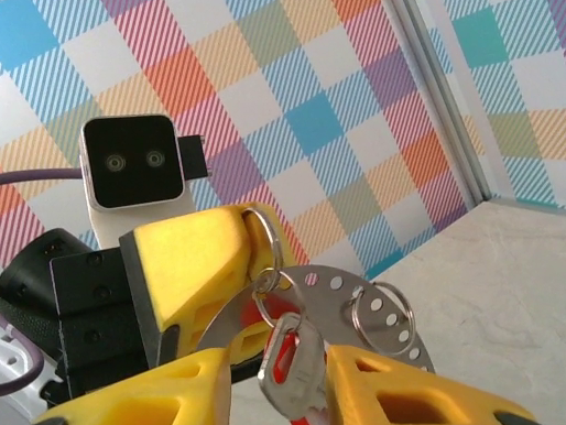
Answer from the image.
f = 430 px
(1) how far apart the spot at (381, 248) and the perforated metal disc seen at (363, 300)
a: 17 inches
b: 54 inches
c: 30 inches
d: 9 inches
Solution: c
(2) Tell me how far into the scene the perforated metal disc seen at (363, 300) sits, measured from the camera.
a: 5 inches
b: 9 inches
Solution: a
(3) How distant is the spot at (539, 31) from the spot at (269, 116)?
a: 16 inches
b: 36 inches
c: 173 inches
d: 79 inches
Solution: a
(4) Depth of the spot at (186, 120) from the viewer?
a: 15 inches
b: 28 inches
Solution: b
(5) What's the depth of the spot at (73, 363) in this frame? Round it.
Solution: 6 inches
(6) Can you tell me which is farther away, the spot at (295, 330) or the spot at (269, 116)?
a: the spot at (295, 330)
b: the spot at (269, 116)
Solution: b
(7) how far away is the spot at (73, 363) from the spot at (295, 330)
a: 2 inches
b: 7 inches
c: 4 inches
d: 1 inch
Solution: c
